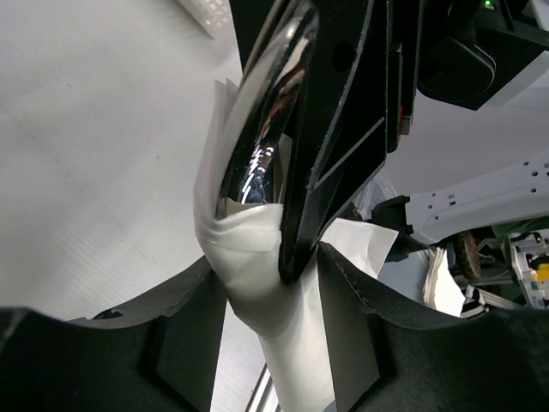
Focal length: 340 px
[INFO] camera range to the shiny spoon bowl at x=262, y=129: 4.6 in.
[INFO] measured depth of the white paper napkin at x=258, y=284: 5.0 in.
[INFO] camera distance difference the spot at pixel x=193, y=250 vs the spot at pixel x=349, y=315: 11.0 in.
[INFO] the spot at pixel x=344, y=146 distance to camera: 5.7 in.
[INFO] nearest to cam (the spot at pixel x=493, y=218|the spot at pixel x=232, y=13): The spot at pixel x=232, y=13.
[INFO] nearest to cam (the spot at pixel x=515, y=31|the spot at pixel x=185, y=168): The spot at pixel x=515, y=31.
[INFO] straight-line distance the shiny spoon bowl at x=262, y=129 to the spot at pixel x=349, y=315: 2.6 in.
